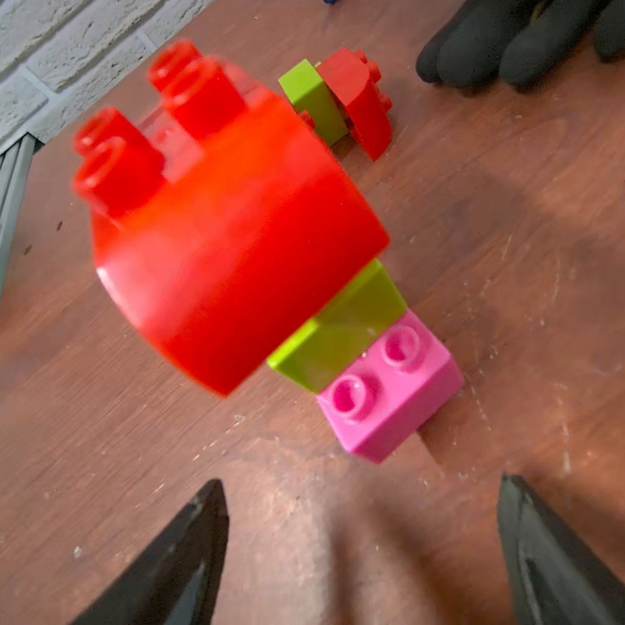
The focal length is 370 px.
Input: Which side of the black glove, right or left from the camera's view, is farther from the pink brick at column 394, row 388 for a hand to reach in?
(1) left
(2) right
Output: (2) right
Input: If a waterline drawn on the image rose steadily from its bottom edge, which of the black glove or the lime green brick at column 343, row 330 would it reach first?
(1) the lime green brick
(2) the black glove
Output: (1) the lime green brick
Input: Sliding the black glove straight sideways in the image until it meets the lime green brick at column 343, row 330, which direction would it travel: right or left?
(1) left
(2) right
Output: (1) left
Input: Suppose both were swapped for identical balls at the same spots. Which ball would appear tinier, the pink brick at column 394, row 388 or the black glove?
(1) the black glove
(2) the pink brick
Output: (1) the black glove
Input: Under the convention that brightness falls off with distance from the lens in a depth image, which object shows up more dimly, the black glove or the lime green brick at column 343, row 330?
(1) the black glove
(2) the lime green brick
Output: (1) the black glove
